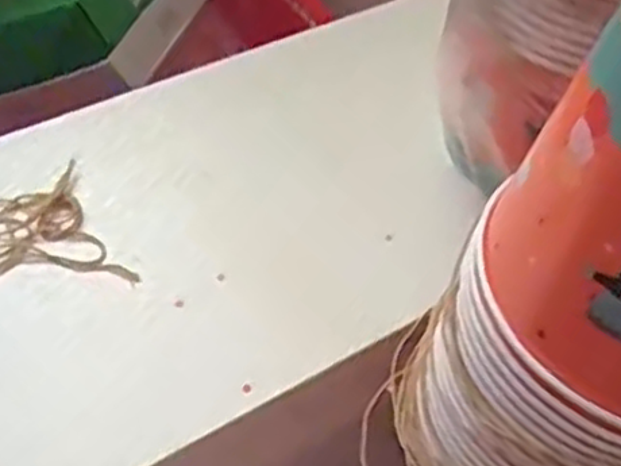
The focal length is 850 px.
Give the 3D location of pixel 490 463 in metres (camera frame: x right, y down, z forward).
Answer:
(0.088, 0.112, 0.415)

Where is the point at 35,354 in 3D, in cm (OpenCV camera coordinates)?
(-16.2, 7.2, 50.0)

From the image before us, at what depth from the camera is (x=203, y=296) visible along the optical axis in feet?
1.780

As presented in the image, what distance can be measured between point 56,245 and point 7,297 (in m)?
0.050

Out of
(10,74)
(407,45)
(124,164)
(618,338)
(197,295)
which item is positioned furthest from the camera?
(10,74)

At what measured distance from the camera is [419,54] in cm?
69.5

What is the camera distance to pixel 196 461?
471 mm

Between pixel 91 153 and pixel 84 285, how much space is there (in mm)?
113

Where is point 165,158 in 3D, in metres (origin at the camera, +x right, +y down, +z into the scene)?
(-0.104, -0.053, 0.609)

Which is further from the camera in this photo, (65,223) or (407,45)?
(407,45)

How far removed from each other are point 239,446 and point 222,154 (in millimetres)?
221

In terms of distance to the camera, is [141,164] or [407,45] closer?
[141,164]

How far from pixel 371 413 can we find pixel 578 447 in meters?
0.156

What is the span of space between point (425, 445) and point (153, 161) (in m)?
0.280

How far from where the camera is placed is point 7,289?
532mm

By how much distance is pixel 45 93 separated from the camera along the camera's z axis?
0.795m

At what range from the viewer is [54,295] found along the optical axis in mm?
534

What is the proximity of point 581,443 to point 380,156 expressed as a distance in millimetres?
310

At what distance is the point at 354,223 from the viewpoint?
59.4 cm

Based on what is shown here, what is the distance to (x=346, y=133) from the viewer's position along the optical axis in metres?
0.639

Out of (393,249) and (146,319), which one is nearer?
(146,319)

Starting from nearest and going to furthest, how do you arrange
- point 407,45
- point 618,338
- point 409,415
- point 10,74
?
1. point 618,338
2. point 409,415
3. point 407,45
4. point 10,74

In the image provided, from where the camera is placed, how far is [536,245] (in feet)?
1.160
